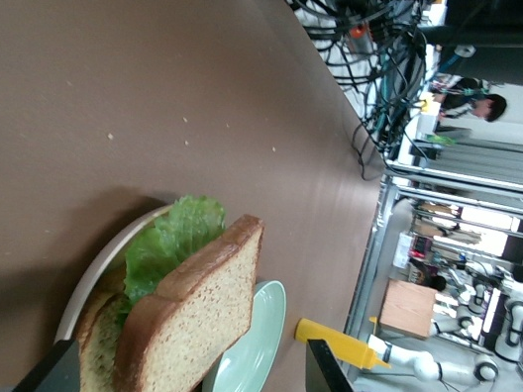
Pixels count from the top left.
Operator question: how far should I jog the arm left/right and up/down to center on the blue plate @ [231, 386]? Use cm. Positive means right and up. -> (2.7, -21.5)
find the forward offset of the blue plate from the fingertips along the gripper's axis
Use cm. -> 33.0
